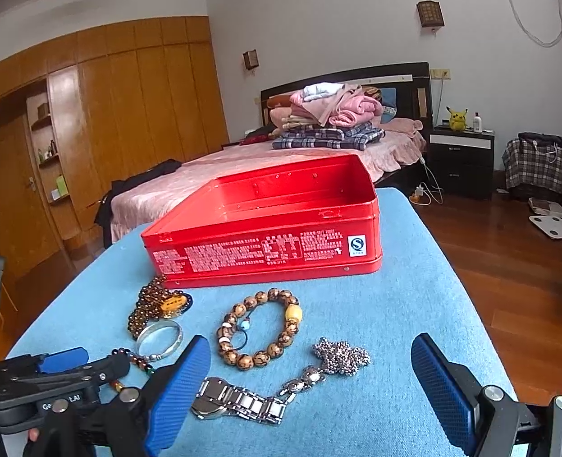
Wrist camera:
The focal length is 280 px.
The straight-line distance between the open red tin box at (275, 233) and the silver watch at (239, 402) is 141 millimetres.
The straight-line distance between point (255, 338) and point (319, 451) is 102 millimetres.
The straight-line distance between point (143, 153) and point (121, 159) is 302 millimetres.
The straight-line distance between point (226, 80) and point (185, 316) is 3911 millimetres.
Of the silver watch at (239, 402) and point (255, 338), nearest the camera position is the silver watch at (239, 402).
